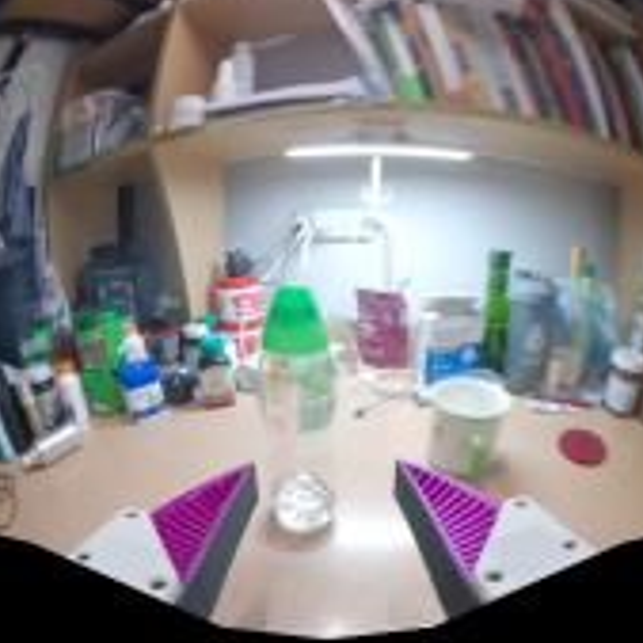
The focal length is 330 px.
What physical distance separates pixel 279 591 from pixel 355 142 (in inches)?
22.03

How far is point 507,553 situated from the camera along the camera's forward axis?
6.1 cm

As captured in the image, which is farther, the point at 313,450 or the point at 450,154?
the point at 450,154

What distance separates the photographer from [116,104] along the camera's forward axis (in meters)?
0.476

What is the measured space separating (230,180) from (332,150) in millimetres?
433

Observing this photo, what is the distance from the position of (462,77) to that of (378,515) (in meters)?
0.593

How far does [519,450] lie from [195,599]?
1.458 ft

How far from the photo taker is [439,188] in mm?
729

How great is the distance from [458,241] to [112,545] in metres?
0.834

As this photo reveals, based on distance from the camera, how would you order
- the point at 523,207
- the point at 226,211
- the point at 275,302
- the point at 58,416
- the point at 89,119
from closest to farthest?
the point at 275,302, the point at 58,416, the point at 89,119, the point at 523,207, the point at 226,211

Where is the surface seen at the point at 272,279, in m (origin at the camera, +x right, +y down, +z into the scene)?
(-0.124, -0.106, 0.826)

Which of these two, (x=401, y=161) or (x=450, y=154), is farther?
(x=401, y=161)

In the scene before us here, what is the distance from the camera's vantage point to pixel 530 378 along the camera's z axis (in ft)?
1.659

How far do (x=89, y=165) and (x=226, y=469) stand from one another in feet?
2.081

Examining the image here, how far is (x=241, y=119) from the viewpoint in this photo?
14.36 inches

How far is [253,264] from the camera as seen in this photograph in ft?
2.269

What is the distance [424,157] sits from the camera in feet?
2.354

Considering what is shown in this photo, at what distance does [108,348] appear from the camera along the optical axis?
449mm

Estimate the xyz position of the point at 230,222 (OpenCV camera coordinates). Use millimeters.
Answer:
(-245, -267, 847)

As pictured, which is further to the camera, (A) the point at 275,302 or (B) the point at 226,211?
(B) the point at 226,211

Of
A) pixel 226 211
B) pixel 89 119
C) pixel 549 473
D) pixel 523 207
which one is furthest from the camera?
pixel 226 211

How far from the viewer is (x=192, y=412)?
0.505 metres

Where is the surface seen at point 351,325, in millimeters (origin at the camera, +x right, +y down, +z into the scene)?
(65, 8, 715)
